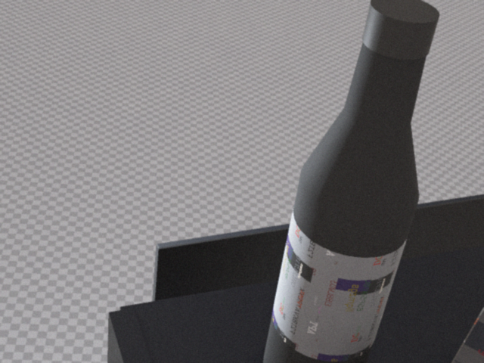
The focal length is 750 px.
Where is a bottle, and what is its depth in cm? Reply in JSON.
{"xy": [355, 200], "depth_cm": 35.0}
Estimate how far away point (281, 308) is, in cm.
41.2
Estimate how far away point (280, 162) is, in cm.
297.5
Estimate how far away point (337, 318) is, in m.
0.389
